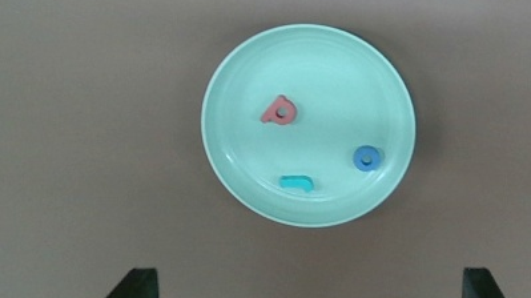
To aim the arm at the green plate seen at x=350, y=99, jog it 0.6 inches right and 0.8 inches up.
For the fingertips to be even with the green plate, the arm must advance 13.1 inches.
